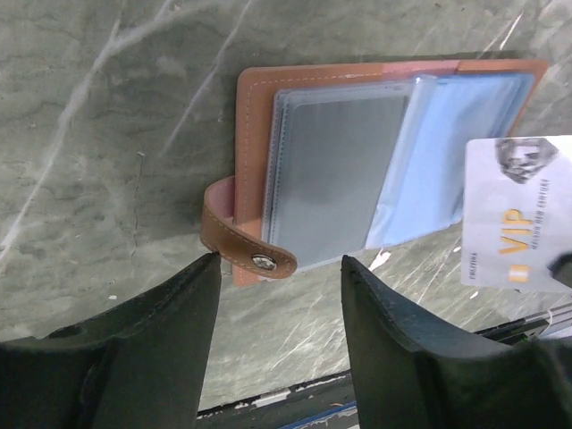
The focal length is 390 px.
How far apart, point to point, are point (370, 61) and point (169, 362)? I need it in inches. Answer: 5.0
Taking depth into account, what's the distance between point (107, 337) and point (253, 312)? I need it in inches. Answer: 5.8
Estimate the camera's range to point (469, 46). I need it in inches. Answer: 6.6
